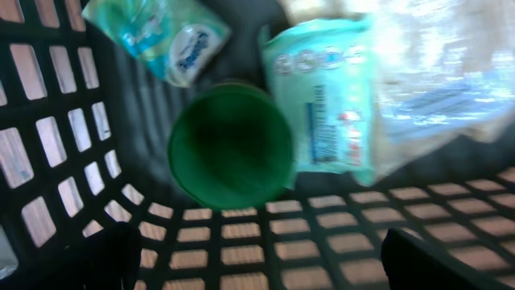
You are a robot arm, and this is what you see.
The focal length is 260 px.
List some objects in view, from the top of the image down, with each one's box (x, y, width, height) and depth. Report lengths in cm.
- teal snack wrapper: [82, 0, 148, 87], 16.5 cm
- black plastic basket: [0, 0, 515, 289], 17.3 cm
- teal snack wrapper: [259, 17, 116, 168], 17.5 cm

